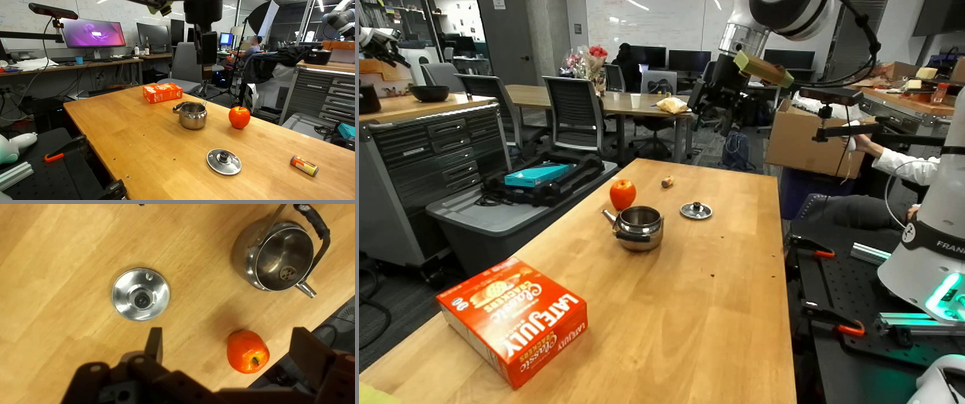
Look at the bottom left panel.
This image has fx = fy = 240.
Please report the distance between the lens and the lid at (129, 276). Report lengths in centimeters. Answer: The lid at (129, 276) sits 38.0 centimetres from the camera.
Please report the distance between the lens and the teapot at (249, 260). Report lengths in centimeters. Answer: The teapot at (249, 260) sits 35.2 centimetres from the camera.
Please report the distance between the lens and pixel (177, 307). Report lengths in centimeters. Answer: Pixel (177, 307) sits 43.3 centimetres from the camera.
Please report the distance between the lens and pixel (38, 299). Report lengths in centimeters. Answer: Pixel (38, 299) sits 37.6 centimetres from the camera.
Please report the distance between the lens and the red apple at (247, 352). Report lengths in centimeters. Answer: The red apple at (247, 352) sits 41.5 centimetres from the camera.
